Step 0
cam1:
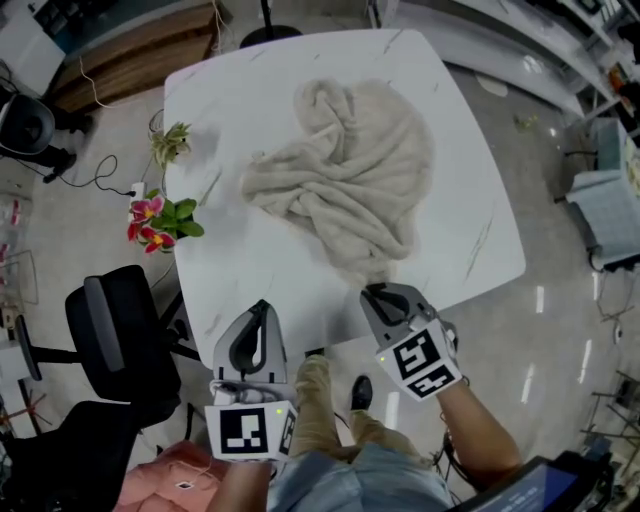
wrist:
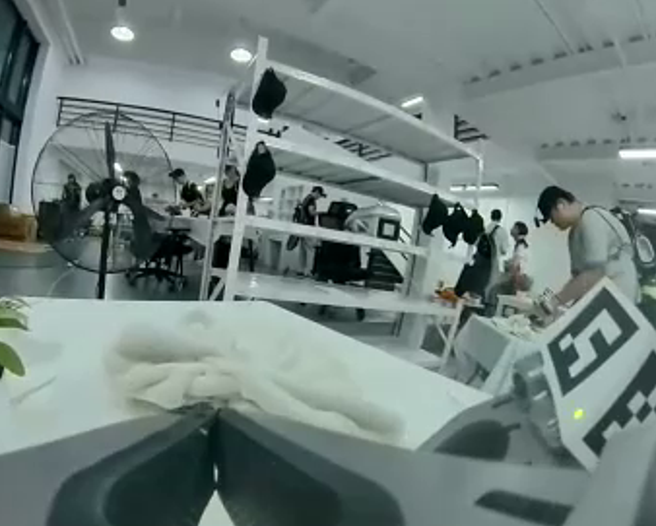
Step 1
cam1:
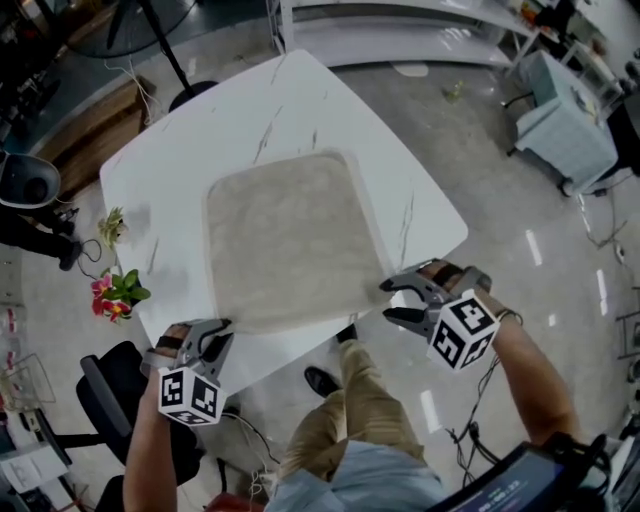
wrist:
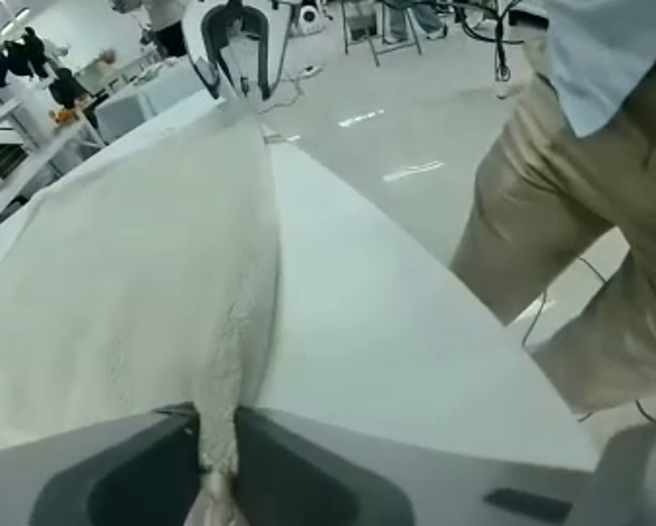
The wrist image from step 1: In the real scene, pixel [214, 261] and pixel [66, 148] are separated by 3.00m, point to point.
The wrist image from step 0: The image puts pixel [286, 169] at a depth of 2.09m.
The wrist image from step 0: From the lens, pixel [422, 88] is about 2.88m away.
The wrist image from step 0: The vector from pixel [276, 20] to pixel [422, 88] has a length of 1.59m.
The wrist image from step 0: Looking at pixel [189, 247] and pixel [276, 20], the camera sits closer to pixel [276, 20].
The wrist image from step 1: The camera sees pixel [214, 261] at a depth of 0.15m.
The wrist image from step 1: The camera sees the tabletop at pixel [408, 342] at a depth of 0.12m.
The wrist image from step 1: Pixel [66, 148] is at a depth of 1.85m.
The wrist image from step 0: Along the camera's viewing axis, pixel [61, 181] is 0.87m out.
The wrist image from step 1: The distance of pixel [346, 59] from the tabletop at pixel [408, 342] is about 3.16m.
